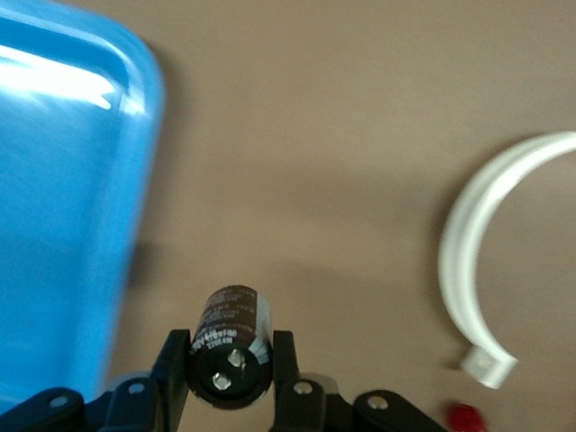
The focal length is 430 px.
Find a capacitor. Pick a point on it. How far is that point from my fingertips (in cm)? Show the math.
Where the fingertips would meet: pixel (230, 371), depth: about 16.4 cm
Capacitor: pixel (229, 362), depth: about 13.9 cm
Forward = object depth - fingertip depth = 13.9 - 16.4 = -2.5 cm
Right of the fingertips: about 0.1 cm
Down from the fingertips: about -1.3 cm
Total distance = sqrt(forward^2 + right^2 + down^2) = sqrt((-2.5)^2 + 0.1^2 + (-1.3)^2) = 2.8 cm
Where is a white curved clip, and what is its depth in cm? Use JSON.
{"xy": [489, 364], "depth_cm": 28.0}
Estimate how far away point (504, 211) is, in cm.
28.2
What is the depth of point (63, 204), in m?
0.26
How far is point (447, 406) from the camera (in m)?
0.30
